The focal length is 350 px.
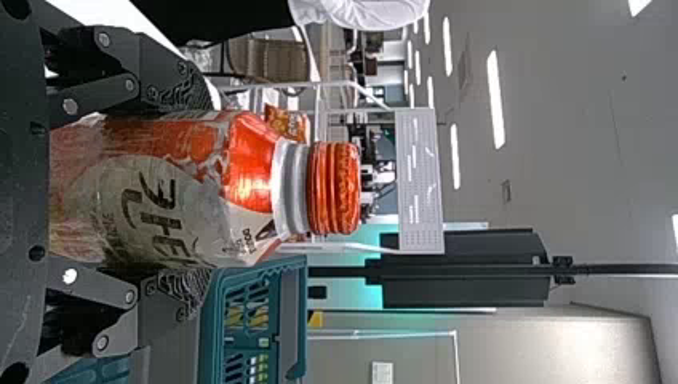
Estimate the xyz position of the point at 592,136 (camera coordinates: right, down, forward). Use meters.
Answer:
(1.848, -0.393, 2.503)

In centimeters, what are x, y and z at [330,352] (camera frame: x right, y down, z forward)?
(-5.6, 101.2, 215.3)

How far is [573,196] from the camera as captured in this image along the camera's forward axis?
2728 mm

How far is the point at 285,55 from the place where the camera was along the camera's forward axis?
2.22 m

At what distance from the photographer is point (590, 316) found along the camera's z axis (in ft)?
6.75

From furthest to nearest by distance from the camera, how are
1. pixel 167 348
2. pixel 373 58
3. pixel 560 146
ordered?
pixel 373 58 > pixel 560 146 > pixel 167 348

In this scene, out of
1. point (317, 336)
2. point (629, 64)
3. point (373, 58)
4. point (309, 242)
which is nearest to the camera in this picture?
point (309, 242)

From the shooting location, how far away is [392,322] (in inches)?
84.89

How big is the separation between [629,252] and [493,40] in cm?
331.0

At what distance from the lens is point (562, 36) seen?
2.92 meters

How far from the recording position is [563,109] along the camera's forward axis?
2877 mm

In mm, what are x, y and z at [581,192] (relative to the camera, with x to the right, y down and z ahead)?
(1850, 17, 2623)

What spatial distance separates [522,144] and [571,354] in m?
2.27

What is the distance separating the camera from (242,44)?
214.5 cm

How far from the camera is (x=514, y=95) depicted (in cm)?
384.2

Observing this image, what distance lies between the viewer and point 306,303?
52.3cm

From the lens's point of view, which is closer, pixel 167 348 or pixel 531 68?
pixel 167 348

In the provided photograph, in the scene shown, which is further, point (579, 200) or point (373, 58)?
point (373, 58)

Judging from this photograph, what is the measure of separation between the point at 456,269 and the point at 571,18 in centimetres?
260.0

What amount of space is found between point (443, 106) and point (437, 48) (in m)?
1.43

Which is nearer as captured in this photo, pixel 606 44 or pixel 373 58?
pixel 606 44

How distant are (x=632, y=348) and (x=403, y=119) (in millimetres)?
1864

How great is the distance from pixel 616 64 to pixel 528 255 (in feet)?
5.60
